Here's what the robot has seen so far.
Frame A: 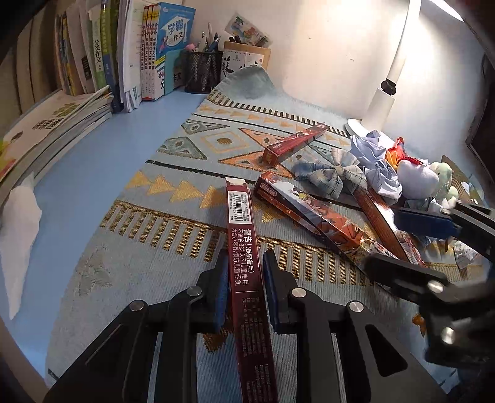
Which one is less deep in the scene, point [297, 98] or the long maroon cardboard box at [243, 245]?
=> The long maroon cardboard box at [243, 245].
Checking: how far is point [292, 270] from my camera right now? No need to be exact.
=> 0.13 m.
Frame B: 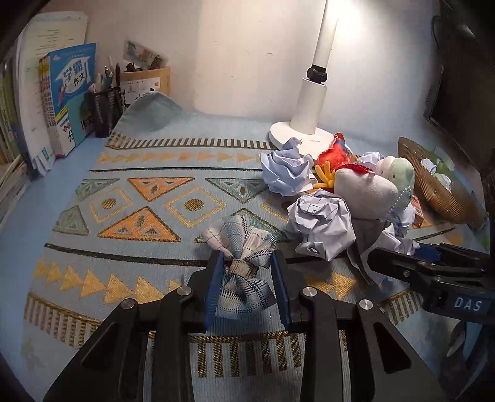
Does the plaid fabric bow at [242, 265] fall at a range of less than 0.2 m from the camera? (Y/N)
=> Y.
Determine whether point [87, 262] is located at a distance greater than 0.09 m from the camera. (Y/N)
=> Y.
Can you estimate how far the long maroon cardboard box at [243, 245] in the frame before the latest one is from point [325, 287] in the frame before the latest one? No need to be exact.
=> 0.07 m.
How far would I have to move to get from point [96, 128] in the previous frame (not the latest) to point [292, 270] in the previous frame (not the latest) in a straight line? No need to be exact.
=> 0.36 m.
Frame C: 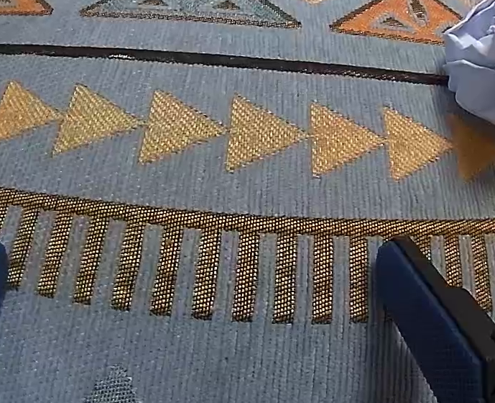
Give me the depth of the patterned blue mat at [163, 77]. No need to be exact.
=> 0.15 m.
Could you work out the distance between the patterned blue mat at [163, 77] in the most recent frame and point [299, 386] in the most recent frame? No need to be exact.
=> 0.11 m.
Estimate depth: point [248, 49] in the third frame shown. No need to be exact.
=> 0.16 m.
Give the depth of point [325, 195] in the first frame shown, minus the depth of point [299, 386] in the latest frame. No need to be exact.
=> 0.08 m.
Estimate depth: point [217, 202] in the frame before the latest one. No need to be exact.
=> 0.20 m.
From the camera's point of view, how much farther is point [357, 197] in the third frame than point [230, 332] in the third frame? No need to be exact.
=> 0.02 m.
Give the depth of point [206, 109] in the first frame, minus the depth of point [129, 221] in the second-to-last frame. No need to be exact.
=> 0.13 m.
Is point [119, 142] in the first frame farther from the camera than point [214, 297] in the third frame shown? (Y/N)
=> Y.
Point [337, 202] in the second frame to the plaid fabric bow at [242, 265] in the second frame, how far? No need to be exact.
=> 0.09 m.
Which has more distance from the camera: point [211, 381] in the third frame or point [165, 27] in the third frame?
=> Point [165, 27] in the third frame.
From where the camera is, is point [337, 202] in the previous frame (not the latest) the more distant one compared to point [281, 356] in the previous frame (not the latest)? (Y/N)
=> Y.
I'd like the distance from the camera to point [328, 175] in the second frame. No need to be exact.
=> 0.18 m.
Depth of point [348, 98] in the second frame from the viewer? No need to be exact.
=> 0.35 m.
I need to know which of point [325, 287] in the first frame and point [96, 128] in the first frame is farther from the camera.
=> Point [96, 128] in the first frame.
